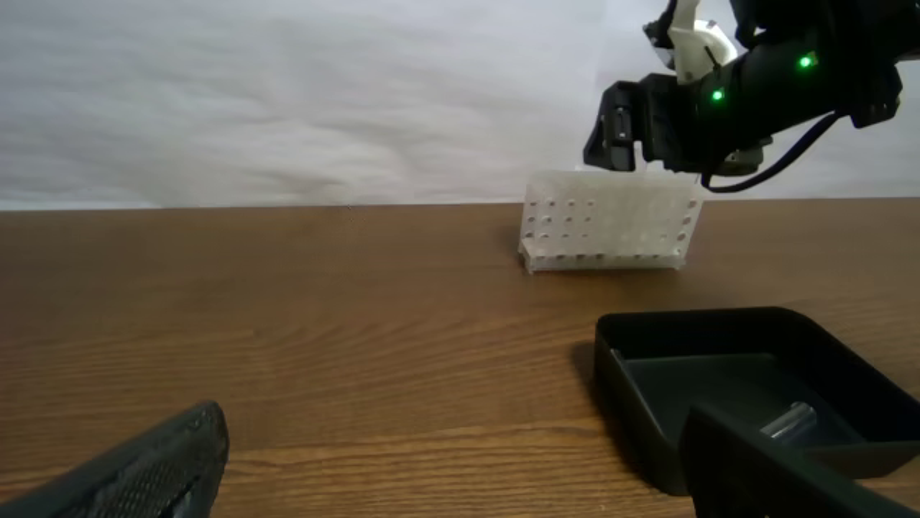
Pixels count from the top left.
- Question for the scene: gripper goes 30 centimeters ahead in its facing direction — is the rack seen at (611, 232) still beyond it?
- yes
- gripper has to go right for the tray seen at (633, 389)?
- yes
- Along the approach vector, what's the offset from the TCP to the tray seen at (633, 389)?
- Close to 16.9 centimeters.
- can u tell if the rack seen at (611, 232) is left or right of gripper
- Right.
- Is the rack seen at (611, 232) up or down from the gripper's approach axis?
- It's down in the gripper's frame.
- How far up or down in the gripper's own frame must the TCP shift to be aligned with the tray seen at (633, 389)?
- Move the gripper 13.5 centimeters down.
